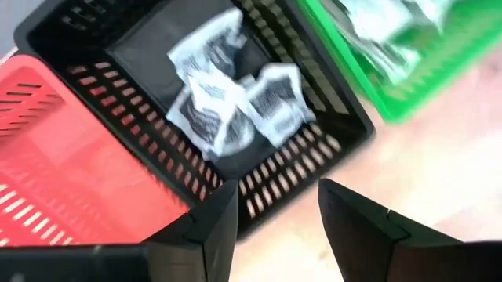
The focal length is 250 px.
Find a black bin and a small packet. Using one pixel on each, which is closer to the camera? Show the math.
Black bin: at (72, 31), depth ≈ 12.6 cm
Small packet: at (276, 109), depth ≈ 18.0 cm
Comparison: 12.6 < 18.0
Closer: black bin
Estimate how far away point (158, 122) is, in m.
0.166
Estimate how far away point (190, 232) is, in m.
0.063
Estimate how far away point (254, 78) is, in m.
0.179
